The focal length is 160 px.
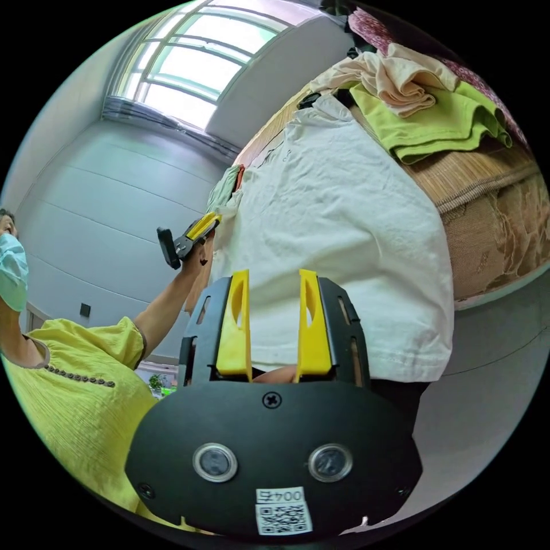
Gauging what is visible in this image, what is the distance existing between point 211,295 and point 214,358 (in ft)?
0.13

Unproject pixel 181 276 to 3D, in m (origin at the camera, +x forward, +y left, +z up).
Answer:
(0.401, 0.262, 0.005)

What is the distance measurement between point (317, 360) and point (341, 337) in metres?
0.02

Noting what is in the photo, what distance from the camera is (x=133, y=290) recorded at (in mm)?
1040

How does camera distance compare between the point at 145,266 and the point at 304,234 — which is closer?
the point at 304,234

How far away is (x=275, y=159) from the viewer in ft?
1.46

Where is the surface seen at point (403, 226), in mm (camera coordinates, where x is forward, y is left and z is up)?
(112, -115, 47)

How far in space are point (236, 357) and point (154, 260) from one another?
5.262ft

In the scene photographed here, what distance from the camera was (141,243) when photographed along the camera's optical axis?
114.8 centimetres

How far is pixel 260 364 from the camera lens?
239 millimetres

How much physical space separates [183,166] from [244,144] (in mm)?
890

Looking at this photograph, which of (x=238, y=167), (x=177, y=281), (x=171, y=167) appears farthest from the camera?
(x=171, y=167)

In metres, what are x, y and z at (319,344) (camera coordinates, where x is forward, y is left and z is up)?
(0.068, -0.020, -0.030)

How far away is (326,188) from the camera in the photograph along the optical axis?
0.706 ft

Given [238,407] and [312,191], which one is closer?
[238,407]

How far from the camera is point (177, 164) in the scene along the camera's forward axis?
1503 millimetres

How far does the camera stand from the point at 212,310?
3.27 inches

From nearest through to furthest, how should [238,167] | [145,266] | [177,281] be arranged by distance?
[177,281] < [238,167] < [145,266]

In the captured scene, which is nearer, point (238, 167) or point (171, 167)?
point (238, 167)

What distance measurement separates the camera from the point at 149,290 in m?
1.14

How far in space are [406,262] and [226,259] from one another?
1.488ft

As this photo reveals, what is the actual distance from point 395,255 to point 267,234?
238 millimetres

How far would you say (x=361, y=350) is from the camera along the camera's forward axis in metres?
0.07
